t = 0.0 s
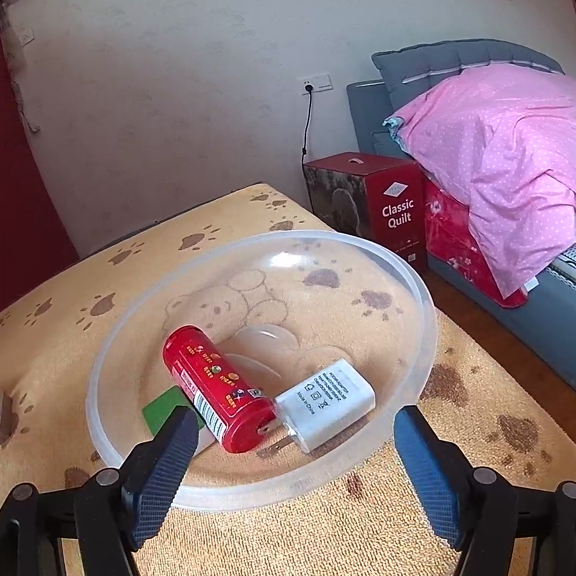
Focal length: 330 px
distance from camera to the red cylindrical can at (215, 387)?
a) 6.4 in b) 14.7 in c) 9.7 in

a) 6.4 in

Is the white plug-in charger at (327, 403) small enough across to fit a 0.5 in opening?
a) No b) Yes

a) No

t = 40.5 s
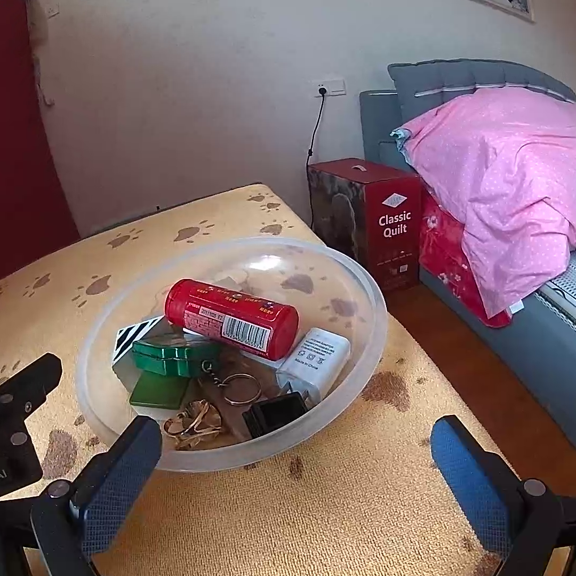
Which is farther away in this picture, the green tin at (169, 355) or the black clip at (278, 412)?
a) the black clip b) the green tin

b) the green tin

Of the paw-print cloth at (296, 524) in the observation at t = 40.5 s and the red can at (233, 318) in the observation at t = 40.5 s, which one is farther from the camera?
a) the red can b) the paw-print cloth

a) the red can

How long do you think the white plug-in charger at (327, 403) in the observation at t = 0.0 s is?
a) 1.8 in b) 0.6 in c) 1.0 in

a) 1.8 in

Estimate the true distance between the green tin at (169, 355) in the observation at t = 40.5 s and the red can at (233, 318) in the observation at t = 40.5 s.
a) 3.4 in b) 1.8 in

b) 1.8 in

